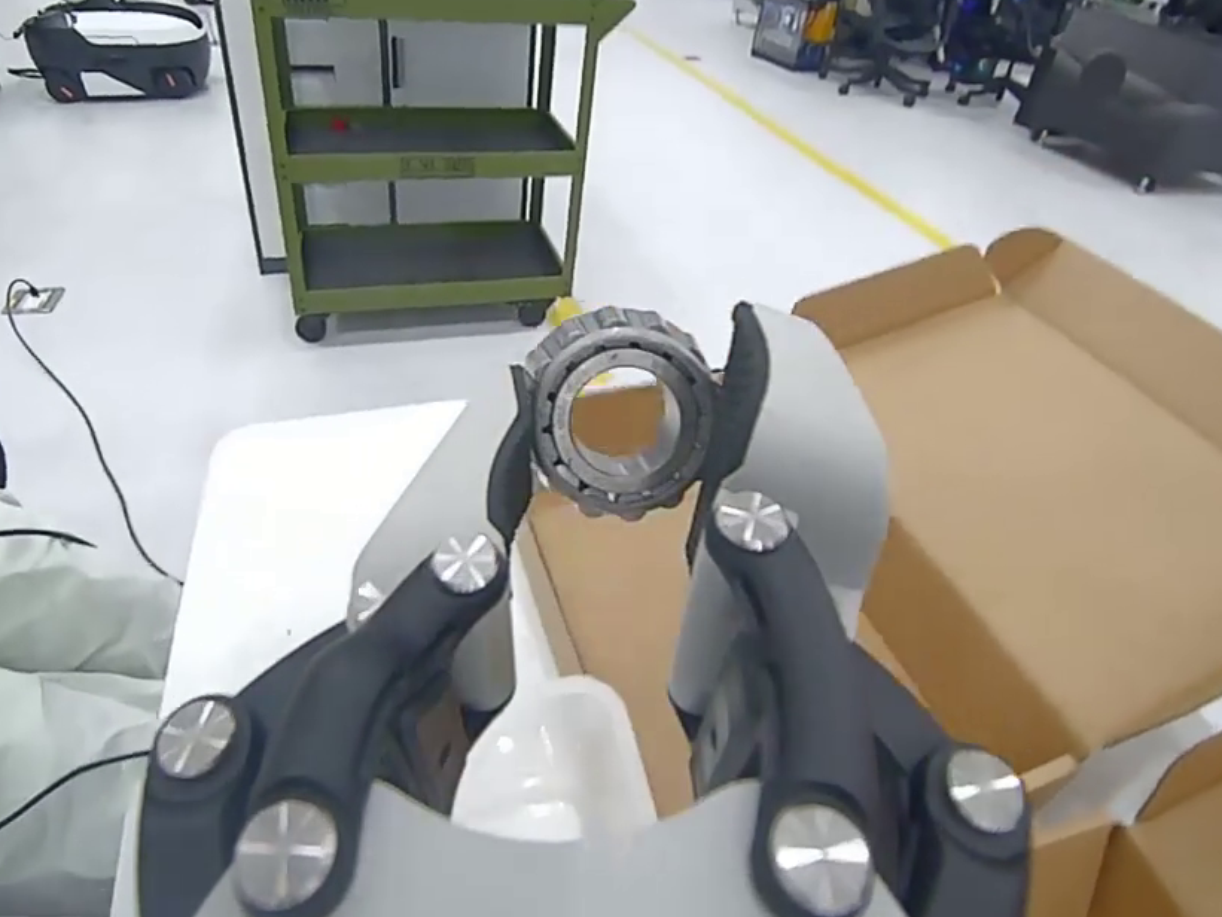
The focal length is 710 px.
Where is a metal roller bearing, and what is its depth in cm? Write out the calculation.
Pixel: (605, 340)
Endpoints: (612, 308), (635, 518)
Apparent size = √((635 − 612)² + (518 − 308)²) = 211 px
True size ≈ 3.8 cm
Distance = focal length × true size ÷ apparent size = 710 × 3.8 ÷ 211 = 12.8 cm
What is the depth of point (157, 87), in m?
2.852
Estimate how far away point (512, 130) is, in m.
1.618
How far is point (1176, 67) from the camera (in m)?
2.566
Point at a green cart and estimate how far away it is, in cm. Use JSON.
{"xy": [393, 264], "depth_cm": 169.1}
